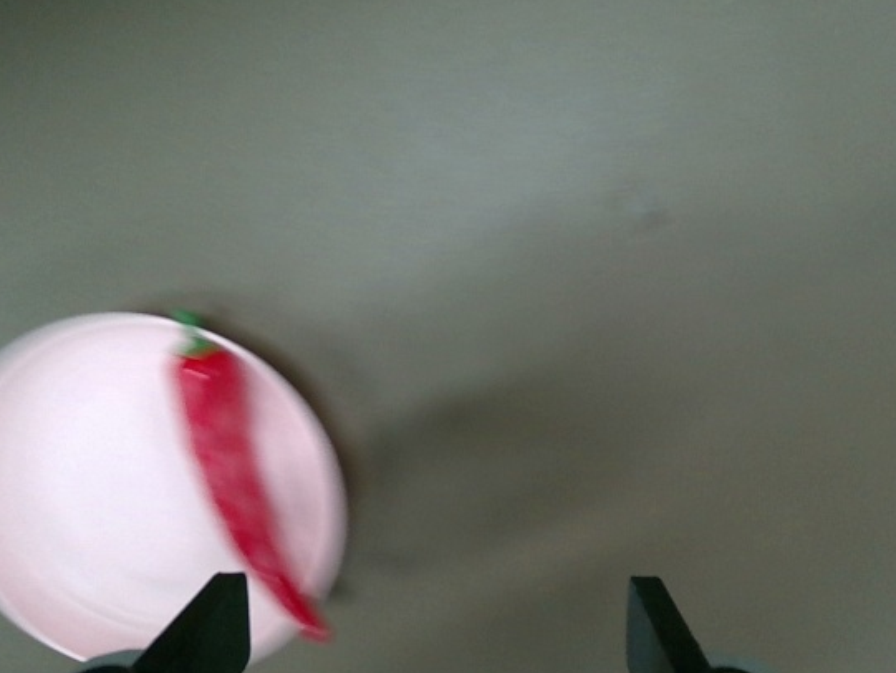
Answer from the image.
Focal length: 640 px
(1) To shove the red chili at x=209, y=375 toward the middle of the image, which side of it do you press on, left or right? Return JSON.
Solution: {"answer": "left"}
(2) Suppose the red chili at x=209, y=375 gets bumped rightward in the photo. Does that move it toward the centre? Return JSON.
Solution: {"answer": "yes"}
